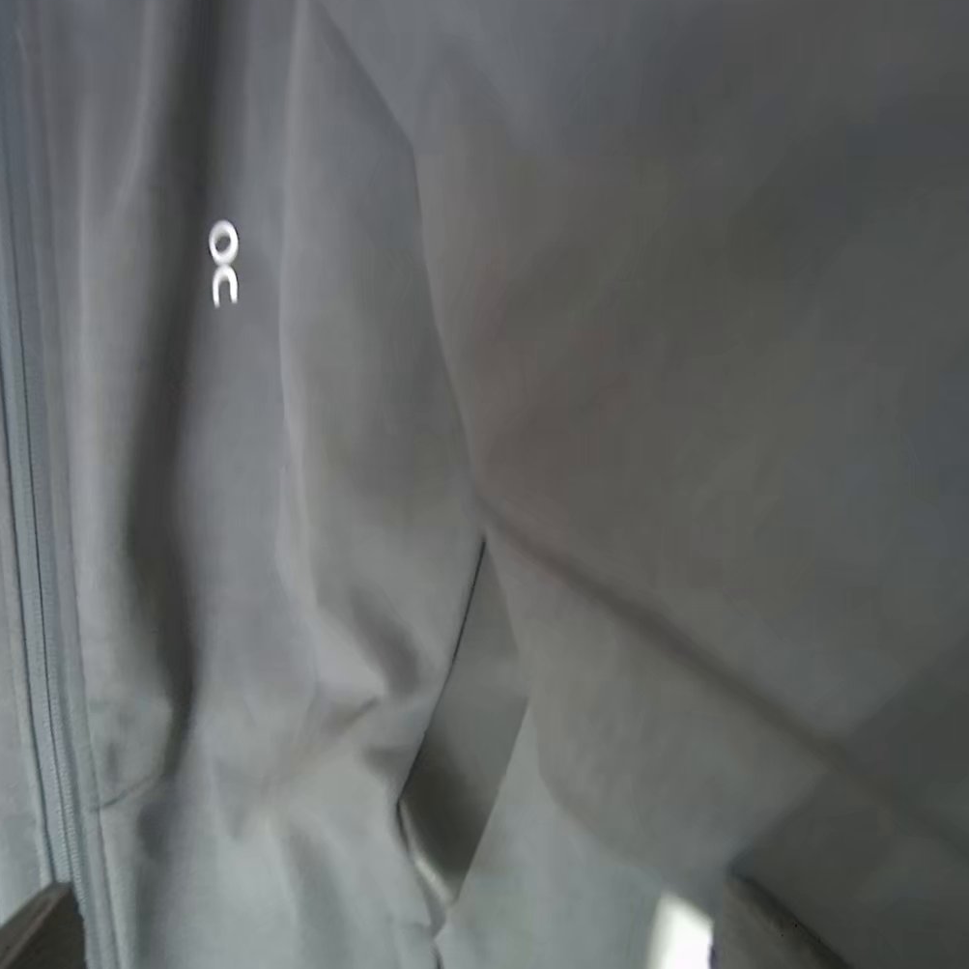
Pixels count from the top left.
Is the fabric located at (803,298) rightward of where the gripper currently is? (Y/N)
Y

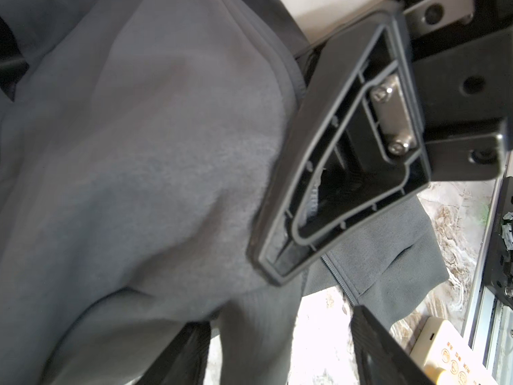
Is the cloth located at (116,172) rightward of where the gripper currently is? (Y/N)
N

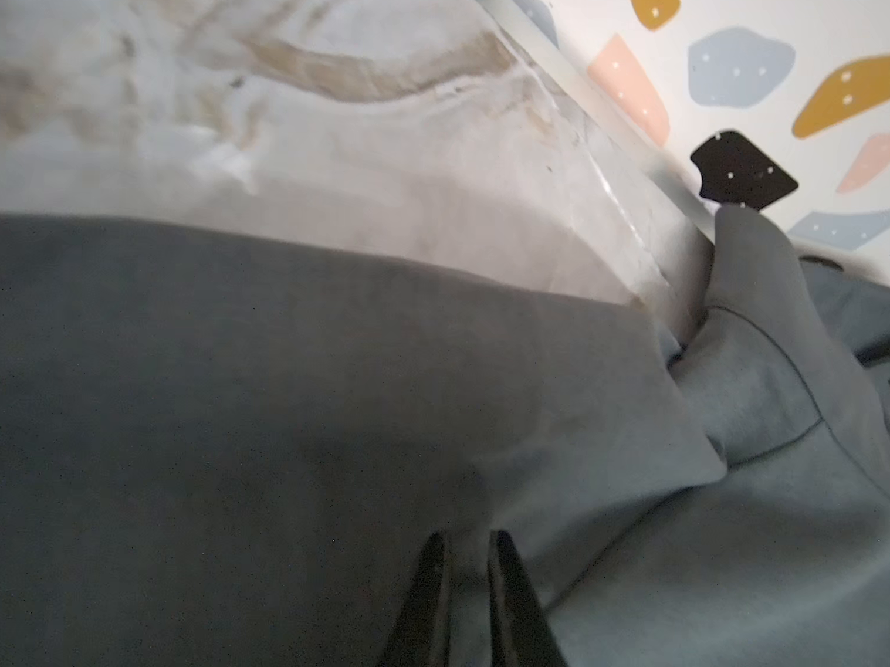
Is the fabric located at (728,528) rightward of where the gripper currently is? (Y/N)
Y

